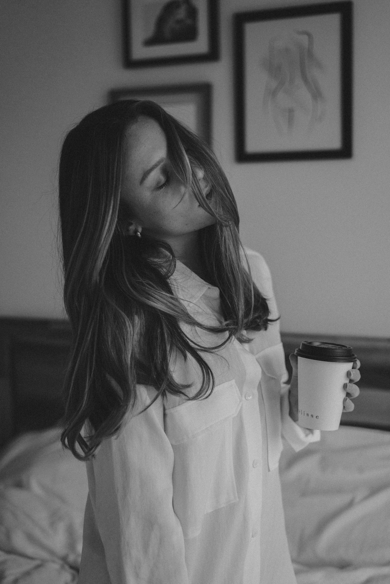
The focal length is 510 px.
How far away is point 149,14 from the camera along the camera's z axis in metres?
1.87

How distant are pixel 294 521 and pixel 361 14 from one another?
1576mm

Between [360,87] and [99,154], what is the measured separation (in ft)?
4.12

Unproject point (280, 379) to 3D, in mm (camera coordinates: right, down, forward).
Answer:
(168, 171, 1012)

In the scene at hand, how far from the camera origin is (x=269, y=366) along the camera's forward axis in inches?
39.0

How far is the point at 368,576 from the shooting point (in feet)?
4.02

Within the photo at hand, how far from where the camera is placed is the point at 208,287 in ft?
3.01

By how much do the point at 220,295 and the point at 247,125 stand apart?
1073 mm

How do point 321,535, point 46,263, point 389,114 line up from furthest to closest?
1. point 46,263
2. point 389,114
3. point 321,535

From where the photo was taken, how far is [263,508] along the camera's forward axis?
3.04ft

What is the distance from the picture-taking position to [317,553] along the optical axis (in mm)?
1314

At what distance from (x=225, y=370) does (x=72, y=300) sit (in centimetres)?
27

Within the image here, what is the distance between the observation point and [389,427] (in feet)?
5.70

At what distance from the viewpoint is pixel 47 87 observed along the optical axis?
205 centimetres

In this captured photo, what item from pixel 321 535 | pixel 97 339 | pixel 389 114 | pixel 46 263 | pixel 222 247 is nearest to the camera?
pixel 97 339

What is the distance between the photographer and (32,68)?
205cm

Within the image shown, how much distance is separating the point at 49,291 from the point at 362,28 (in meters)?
1.51

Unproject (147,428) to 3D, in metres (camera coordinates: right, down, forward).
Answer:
(-0.07, 0.20, 0.76)

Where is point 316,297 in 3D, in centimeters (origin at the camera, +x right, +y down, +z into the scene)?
(44, 2, 185)

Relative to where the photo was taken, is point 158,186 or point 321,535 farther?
point 321,535

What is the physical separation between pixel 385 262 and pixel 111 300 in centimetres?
127

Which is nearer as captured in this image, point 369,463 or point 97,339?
point 97,339

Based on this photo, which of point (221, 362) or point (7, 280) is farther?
point (7, 280)
